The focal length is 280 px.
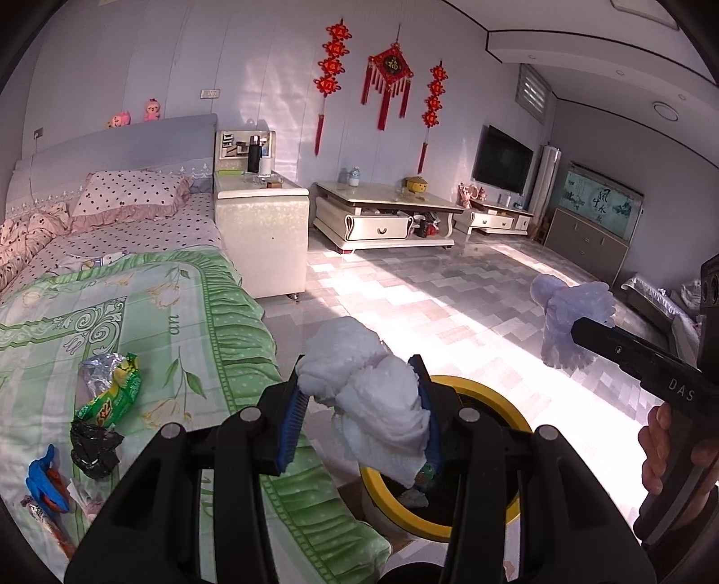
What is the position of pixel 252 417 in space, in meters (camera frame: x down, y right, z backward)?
(0.039, -0.034, -0.075)

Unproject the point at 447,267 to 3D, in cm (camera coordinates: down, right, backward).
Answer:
(-20.9, 74.8, -229.4)

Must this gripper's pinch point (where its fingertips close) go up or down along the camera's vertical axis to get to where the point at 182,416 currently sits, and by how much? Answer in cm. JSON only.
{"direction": "down", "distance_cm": 14.3}

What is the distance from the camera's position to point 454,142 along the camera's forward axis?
2876 mm

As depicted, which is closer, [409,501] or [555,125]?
[409,501]

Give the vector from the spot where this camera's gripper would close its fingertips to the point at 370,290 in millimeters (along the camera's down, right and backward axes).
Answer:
(-40, 58, -1599)

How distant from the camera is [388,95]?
2.200 metres

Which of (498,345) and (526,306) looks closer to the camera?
(498,345)

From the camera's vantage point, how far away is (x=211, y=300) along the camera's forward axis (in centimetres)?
53.6

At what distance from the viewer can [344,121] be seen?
2.179 meters

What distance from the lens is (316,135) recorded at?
214.2cm

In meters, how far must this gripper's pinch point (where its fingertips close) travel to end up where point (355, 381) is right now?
0.040

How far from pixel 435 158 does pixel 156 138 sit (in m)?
2.840

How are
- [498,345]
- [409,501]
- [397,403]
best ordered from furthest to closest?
[498,345] → [409,501] → [397,403]

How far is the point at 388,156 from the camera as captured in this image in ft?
8.532

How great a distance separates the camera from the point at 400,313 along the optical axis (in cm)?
156.8

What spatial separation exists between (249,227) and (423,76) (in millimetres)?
2543

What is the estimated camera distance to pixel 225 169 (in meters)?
1.654

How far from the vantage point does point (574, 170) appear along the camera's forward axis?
10.975 ft

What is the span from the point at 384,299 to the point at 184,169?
1592 mm

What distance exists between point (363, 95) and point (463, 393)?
261.7 centimetres

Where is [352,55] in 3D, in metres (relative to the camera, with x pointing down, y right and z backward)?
(-2.132, -0.079, -1.816)

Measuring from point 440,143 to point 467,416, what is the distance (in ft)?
11.036

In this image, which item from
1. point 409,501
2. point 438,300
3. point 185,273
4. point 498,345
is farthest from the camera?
point 438,300

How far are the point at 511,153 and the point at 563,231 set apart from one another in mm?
1543

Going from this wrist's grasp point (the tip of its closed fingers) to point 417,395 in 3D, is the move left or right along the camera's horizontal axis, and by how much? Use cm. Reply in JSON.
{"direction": "right", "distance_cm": 2.1}

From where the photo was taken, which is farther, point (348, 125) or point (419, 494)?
point (348, 125)
